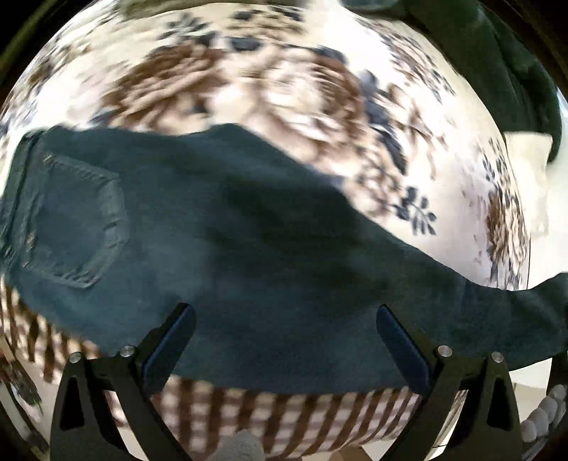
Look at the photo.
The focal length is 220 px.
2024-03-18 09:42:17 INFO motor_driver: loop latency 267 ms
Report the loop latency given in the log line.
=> 267 ms
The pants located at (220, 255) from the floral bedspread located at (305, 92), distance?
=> 6.2in
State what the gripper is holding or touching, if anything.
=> The gripper doesn't appear to be holding anything.
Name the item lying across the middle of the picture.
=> dark blue pants
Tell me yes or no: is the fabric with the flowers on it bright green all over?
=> No, it's mostly cream and brown.
